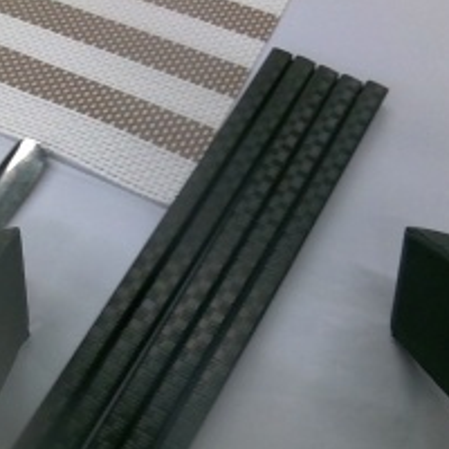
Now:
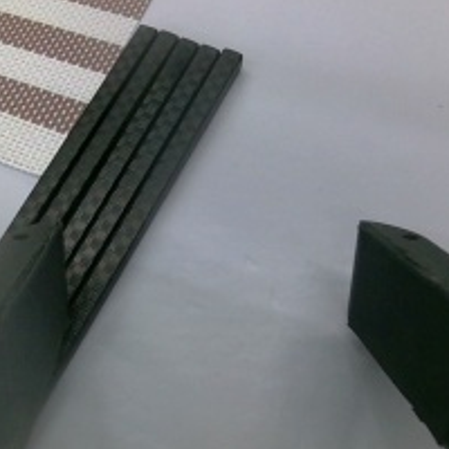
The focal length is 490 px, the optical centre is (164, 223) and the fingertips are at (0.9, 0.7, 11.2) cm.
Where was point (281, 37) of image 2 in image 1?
[424, 72]
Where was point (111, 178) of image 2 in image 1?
[248, 215]
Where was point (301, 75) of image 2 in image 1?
out of view
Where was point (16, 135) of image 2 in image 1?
[136, 156]
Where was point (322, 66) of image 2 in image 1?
out of view
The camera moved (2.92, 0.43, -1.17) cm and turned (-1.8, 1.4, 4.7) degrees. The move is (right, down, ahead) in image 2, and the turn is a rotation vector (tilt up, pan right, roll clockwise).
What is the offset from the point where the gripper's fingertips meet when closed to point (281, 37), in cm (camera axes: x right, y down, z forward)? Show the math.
Same point in image 1: (424, 72)
Lens distortion: small
Corrected for the turn = (424, 72) rotated by (1.8, -1.4, -4.7) degrees = (398, 37)
Parallax in x = 398 − 281 = 117 px
Pixels from centre = 398 − 164 = 234 px
Depth = (focal length × move right − pixels from centre × move ahead) ÷ parallax = (490 × 2.92 − 234 × (-1.17)) ÷ 117 = (1430.8 − (-273.78)) ÷ 117 = 1704.58 ÷ 117 = 14.6 cm
Right of the camera = (x − centre x) × depth ÷ focal length = (281 − 164) × 14.6 ÷ 490 = 3.5 cm
Down from the camera = (y − centre y) × depth ÷ focal length = (37 − 223) × 14.6 ÷ 490 = -5.5 cm
From the fingertips = (right, down, depth) − fingertips = (3.5, -5.5, 14.6) − (0.9, 0.7, 11.2) = (2.6, -6.2, 3.4) cm
Would the fingertips close on that exact spot? no
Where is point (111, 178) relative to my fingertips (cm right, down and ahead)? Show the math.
Same point in image 1: (248, 215)
Lens distortion: small
Corrected for the turn = (248, 215) rotated by (1.8, -1.4, -4.7) degrees = (234, 193)
Parallax in x = 234 − 111 = 123 px
Pixels from centre = 234 − 164 = 70 px
Depth = (focal length × move right − pixels from centre × move ahead) ÷ parallax = (490 × 2.92 − 70 × (-1.17)) ÷ 123 = (1430.8 − (-81.9)) ÷ 123 = 1512.7 ÷ 123 = 12.3 cm
Right of the camera = (x − centre x) × depth ÷ focal length = (111 − 164) × 12.3 ÷ 490 = -1.3 cm
Down from the camera = (y − centre y) × depth ÷ focal length = (178 − 223) × 12.3 ÷ 490 = -1.1 cm
From the fingertips = (right, down, depth) − fingertips = (-1.3, -1.1, 12.3) − (0.9, 0.7, 11.2) = (-2.2, -1.8, 1.1) cm
Would the fingertips close on that exact spot? no
